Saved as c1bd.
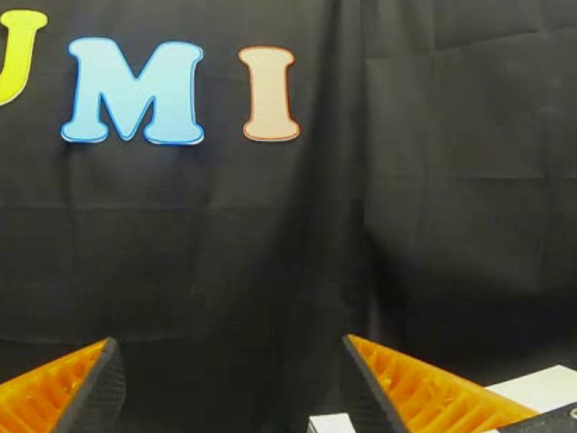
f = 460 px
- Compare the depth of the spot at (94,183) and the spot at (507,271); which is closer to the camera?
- The spot at (507,271)
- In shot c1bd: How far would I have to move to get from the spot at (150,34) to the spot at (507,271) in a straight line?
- Approximately 1109mm
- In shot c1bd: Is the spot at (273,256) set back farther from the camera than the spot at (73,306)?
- Yes
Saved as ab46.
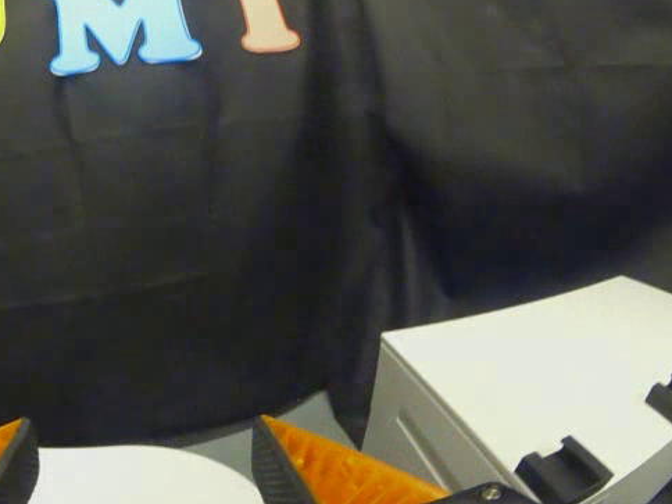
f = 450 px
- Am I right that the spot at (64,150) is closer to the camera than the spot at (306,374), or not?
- Yes
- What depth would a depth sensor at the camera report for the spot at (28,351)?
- Approximately 860mm
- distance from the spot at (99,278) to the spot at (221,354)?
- Approximately 394mm
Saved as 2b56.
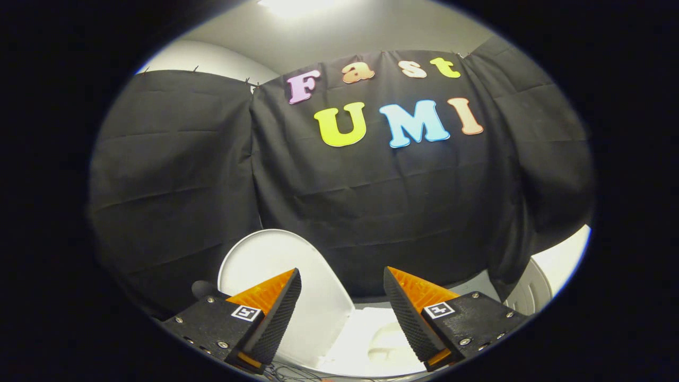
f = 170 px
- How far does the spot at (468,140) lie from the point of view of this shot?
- Approximately 790mm
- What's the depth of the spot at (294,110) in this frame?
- Approximately 1075mm
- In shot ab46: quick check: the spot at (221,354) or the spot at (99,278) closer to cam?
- The spot at (99,278)
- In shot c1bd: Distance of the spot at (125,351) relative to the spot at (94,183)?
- Approximately 490mm
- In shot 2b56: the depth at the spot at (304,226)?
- Approximately 1080mm
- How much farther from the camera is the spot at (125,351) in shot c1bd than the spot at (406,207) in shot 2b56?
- 141mm
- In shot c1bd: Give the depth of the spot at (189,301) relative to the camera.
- Approximately 1130mm
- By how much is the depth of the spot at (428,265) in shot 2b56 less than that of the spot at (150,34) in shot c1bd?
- 173mm
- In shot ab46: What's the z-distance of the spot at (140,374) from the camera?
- Approximately 1016mm
